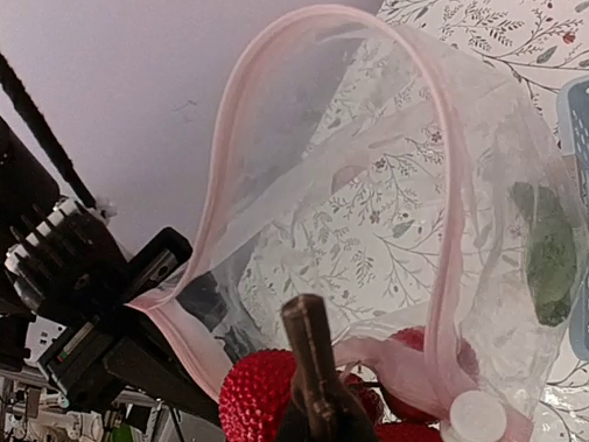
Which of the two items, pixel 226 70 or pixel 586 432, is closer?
pixel 586 432

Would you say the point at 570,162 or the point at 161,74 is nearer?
the point at 570,162

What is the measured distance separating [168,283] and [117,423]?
1.291 m

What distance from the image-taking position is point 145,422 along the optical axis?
2.858 ft

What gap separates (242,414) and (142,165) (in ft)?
1.918

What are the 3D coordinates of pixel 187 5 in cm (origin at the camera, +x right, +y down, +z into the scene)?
(-17.6, -34.0, 55.5)

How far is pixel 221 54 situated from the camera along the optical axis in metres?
0.609

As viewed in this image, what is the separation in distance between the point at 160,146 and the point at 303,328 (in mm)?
605

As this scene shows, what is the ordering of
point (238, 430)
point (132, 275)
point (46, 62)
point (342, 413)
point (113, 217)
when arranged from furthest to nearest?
point (113, 217)
point (46, 62)
point (132, 275)
point (238, 430)
point (342, 413)

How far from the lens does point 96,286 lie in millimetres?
135

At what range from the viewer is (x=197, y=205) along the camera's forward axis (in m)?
0.682

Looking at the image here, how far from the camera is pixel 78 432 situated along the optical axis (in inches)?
43.11

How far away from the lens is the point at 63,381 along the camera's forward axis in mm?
149

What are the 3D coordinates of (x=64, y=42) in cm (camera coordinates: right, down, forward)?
(-35.1, -26.2, 49.0)

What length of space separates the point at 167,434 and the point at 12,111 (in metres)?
0.718

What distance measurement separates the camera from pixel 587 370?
0.795 ft

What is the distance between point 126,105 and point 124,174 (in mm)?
111

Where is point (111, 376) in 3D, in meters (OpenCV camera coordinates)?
(-0.087, 0.073, 0.165)

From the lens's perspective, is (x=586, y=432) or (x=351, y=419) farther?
(x=586, y=432)

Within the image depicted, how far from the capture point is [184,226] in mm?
682

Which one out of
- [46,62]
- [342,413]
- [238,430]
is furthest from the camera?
[46,62]

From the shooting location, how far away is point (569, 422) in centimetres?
23.8

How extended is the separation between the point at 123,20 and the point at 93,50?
0.211 ft
